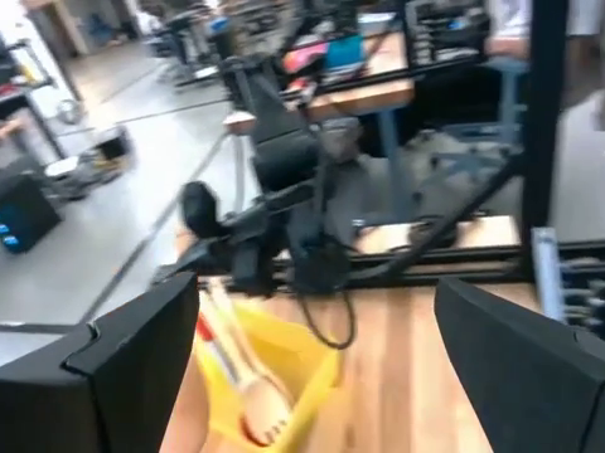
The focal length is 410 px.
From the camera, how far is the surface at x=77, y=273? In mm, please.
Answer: Approx. 2699 mm.
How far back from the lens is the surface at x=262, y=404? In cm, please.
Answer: Approx. 57.5 cm.
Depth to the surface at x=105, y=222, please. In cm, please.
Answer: Approx. 321.2 cm.
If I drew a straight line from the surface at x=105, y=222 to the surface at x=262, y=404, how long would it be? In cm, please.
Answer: Approx. 306.8 cm.
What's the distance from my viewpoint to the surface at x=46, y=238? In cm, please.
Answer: Approx. 324.0 cm.
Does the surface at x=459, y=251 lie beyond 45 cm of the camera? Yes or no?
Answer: Yes.
